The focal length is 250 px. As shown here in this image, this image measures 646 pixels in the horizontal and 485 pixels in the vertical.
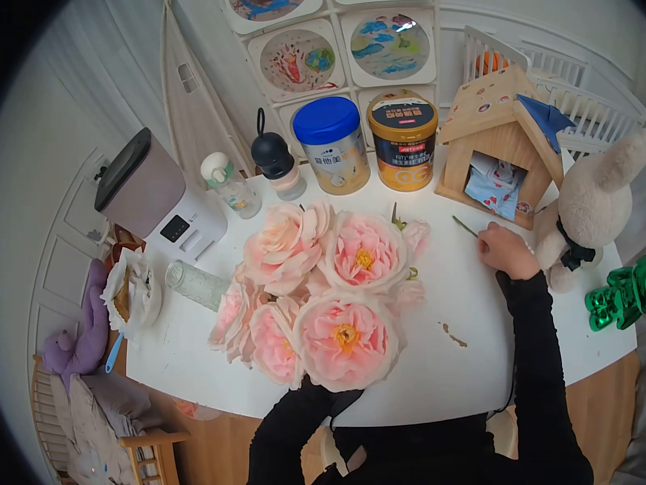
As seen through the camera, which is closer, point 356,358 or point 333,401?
point 356,358

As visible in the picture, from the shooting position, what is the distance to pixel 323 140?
0.41m

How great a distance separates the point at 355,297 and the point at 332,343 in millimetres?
47

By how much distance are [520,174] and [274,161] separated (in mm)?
510

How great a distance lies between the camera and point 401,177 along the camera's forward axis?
18.75 inches

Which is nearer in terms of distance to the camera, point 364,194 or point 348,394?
point 348,394

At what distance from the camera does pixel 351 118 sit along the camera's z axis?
1.340ft

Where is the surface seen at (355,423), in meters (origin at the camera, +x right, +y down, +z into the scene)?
(0.051, 0.342, 0.378)

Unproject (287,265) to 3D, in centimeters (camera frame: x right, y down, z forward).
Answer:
(-2.4, 1.6, 16.9)

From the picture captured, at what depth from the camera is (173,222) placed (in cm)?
48.4

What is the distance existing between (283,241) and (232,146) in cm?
160.5

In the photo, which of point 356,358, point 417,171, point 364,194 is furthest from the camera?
point 364,194

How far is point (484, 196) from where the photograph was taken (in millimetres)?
391

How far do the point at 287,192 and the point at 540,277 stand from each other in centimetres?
53.3

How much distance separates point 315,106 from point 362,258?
0.37m

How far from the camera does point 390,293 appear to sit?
0.16 meters

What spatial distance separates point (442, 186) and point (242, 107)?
153.1 centimetres

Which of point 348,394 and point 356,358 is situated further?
point 348,394

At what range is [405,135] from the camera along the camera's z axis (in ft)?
1.22

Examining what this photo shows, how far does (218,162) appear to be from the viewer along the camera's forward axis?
1.520ft

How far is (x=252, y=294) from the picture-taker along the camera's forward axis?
0.720ft

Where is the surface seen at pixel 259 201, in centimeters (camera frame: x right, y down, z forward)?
(-16.2, -10.4, 61.5)

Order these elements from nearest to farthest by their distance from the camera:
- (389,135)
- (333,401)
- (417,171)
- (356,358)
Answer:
(356,358)
(333,401)
(389,135)
(417,171)
